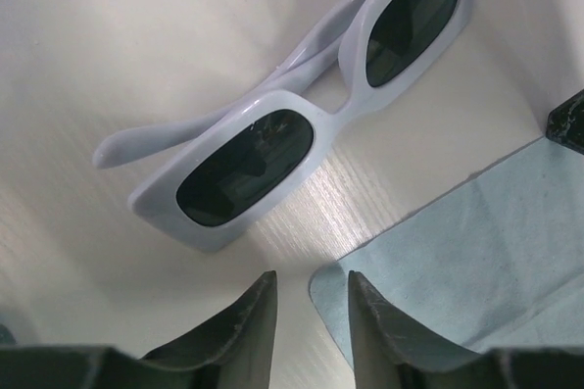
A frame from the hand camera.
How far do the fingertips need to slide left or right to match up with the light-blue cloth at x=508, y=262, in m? right 0.088
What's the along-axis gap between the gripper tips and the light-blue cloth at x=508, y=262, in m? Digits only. 0.018
